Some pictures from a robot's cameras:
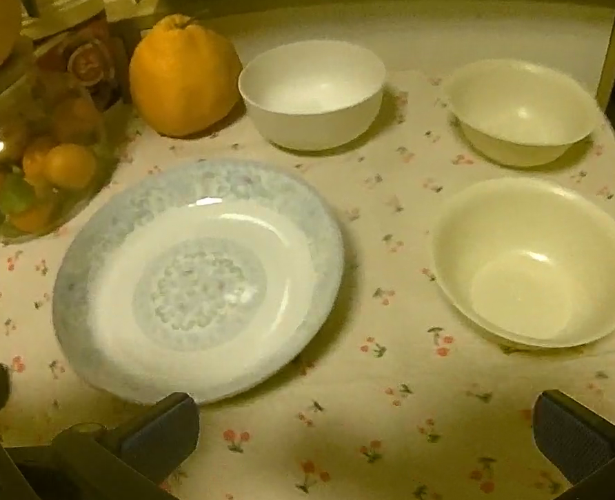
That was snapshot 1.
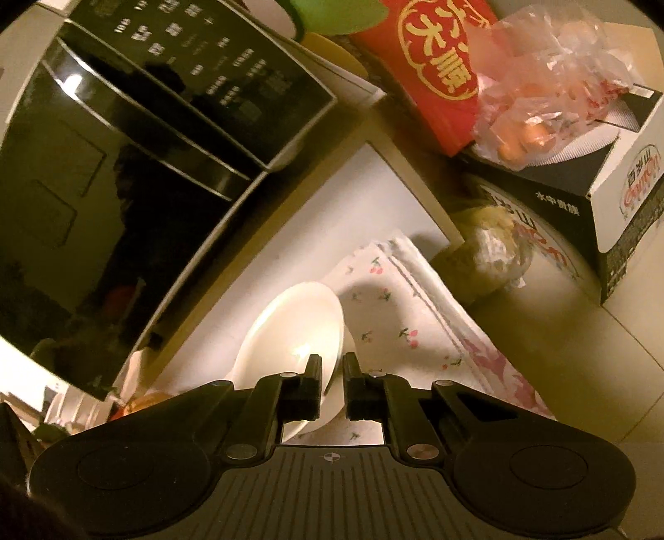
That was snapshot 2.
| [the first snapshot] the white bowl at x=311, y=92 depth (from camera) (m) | 0.416 |
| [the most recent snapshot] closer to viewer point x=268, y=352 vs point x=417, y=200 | point x=268, y=352 |
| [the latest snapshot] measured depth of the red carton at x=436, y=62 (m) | 0.310 |
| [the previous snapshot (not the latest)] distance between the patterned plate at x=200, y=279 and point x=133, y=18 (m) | 0.283 |
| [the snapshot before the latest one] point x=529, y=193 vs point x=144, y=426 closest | point x=144, y=426 |
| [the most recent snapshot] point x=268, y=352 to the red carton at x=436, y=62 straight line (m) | 0.395 |
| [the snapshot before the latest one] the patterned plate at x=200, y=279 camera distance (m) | 0.307 |
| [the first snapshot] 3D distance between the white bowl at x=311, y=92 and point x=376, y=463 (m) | 0.300 |
